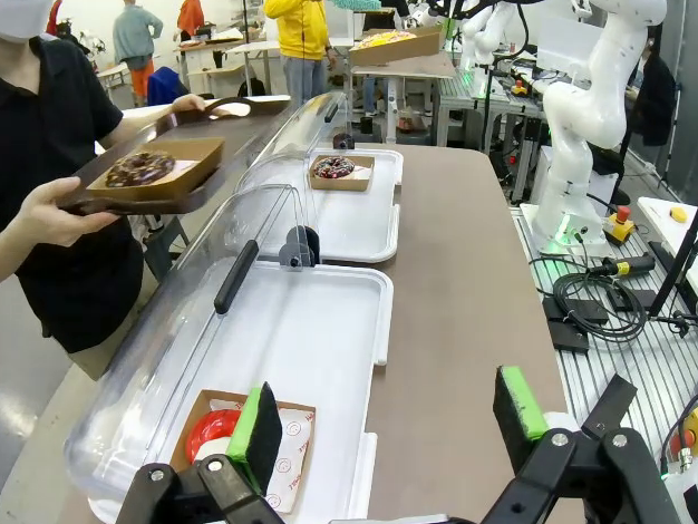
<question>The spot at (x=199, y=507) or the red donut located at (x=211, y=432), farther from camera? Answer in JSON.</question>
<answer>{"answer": "red donut located at (x=211, y=432)"}</answer>
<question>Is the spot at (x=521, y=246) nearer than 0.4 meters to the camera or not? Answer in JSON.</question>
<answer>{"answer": false}</answer>
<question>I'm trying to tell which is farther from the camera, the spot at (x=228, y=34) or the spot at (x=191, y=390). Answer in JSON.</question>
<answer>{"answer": "spot at (x=228, y=34)"}</answer>
